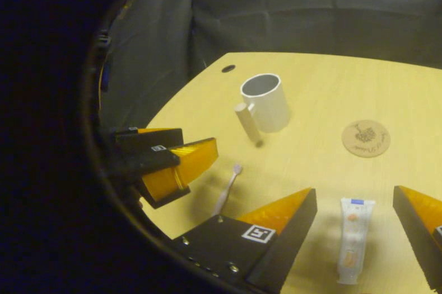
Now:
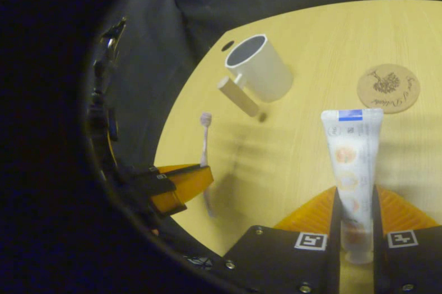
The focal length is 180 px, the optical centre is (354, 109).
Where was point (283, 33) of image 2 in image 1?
[283, 72]
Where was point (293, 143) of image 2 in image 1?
[284, 169]
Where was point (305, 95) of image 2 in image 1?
[299, 133]
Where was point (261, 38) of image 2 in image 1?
[274, 78]
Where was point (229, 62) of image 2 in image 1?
[245, 91]
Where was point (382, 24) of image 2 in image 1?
[368, 83]
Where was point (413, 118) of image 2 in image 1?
[382, 162]
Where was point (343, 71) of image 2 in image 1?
[332, 119]
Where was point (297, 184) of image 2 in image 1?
hidden
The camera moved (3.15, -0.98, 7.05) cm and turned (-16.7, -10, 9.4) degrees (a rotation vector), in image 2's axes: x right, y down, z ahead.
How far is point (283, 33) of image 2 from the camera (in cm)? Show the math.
In image 1: (283, 72)
Lens distortion: too large to triangulate
Depth by eye ≈ 41.0 cm
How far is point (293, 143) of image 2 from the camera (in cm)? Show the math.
In image 1: (284, 169)
Lens distortion: too large to triangulate
Depth by eye ≈ 22.8 cm
